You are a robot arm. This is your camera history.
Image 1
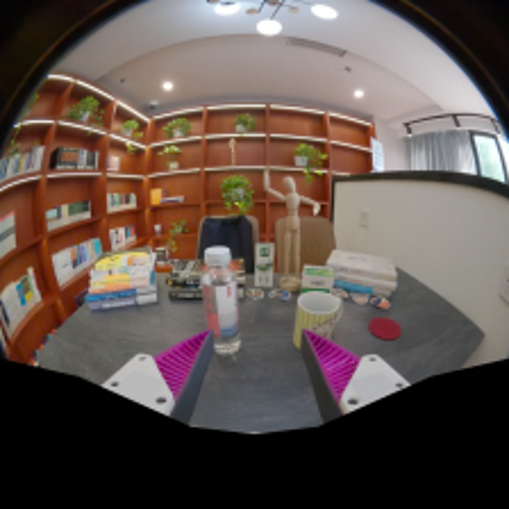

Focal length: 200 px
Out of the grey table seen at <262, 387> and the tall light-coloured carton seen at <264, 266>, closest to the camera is the grey table.
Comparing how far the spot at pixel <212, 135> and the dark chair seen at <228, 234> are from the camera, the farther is the spot at pixel <212, 135>.
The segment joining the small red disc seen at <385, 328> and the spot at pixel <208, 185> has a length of 2.7 m.
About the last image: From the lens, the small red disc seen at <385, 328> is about 0.4 m away.
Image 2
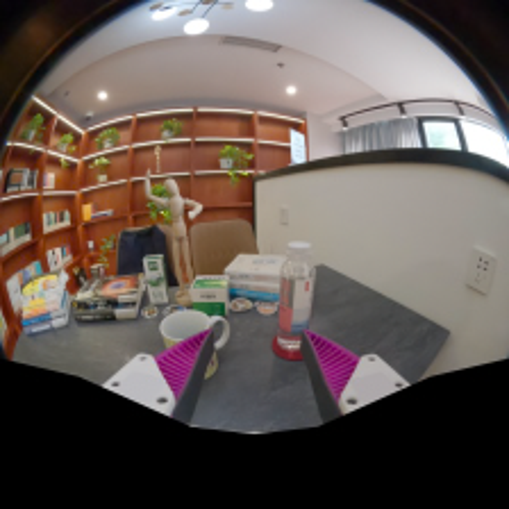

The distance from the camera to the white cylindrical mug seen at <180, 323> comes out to 0.3 m.
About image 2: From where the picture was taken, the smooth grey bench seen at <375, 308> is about 0.4 m away.
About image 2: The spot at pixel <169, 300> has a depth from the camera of 0.5 m.
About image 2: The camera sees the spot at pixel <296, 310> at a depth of 0.3 m.
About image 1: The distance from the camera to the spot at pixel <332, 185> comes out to 1.4 m.
